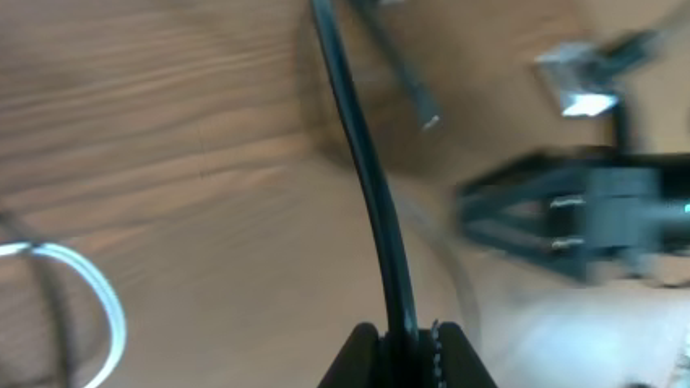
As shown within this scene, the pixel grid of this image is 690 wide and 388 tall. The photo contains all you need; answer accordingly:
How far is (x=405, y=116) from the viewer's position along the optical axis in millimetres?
485

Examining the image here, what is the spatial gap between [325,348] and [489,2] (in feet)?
1.58

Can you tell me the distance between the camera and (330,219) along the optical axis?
0.40m

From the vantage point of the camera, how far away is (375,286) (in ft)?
1.34

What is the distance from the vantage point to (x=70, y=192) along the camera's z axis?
30.6 cm

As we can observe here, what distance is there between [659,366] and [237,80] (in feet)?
2.07

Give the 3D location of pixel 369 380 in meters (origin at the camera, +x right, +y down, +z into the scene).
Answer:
(0.004, 0.026, 0.076)

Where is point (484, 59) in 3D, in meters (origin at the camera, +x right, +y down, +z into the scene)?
(0.163, -0.158, 0.596)

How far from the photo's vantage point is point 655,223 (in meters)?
0.26

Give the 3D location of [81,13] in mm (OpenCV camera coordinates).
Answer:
(-159, -110, 336)

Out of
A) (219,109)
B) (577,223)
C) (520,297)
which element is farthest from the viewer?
(520,297)

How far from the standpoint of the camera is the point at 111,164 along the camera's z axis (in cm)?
32.2

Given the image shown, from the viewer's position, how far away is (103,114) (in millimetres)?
326

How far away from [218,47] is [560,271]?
0.28m

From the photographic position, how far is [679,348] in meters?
0.70

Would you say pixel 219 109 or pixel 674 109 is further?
pixel 674 109

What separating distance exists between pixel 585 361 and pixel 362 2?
0.44 metres

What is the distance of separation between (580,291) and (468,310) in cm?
20.0

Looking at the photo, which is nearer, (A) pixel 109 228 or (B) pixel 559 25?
(A) pixel 109 228

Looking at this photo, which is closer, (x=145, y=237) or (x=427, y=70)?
(x=145, y=237)

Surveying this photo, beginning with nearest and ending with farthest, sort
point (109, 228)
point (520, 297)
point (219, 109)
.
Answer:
point (109, 228), point (219, 109), point (520, 297)

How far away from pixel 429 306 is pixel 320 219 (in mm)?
122

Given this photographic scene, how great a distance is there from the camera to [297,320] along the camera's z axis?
36.5 centimetres
